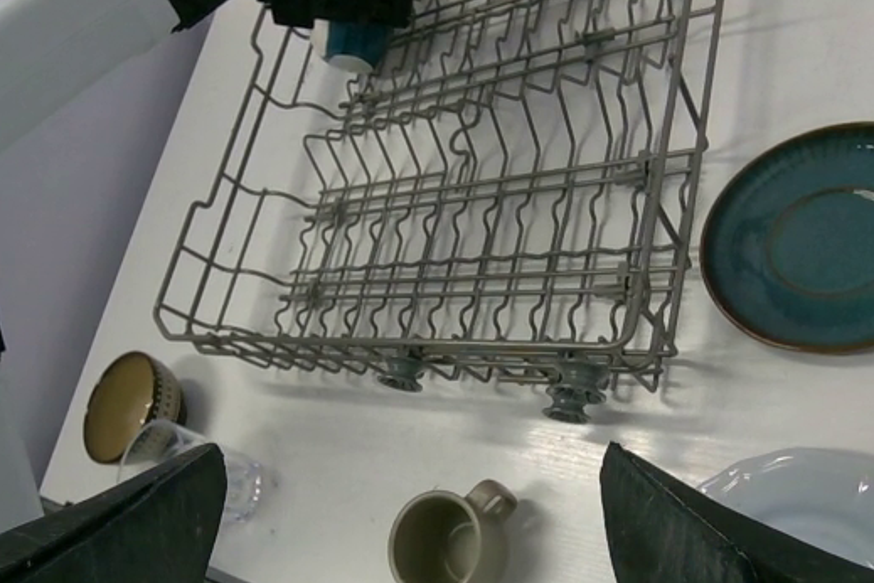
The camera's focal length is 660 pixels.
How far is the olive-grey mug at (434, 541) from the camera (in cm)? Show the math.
Real size ≈ 7.4 cm
Edges: (388, 541), (506, 541)
Size in pixels = 506 - 388 = 118 px
Distance = focal length × real size / size in pixels = 660 × 7.4 / 118 = 41.4 cm
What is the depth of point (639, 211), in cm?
44.9
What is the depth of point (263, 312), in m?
0.64
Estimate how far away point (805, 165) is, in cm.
39.1
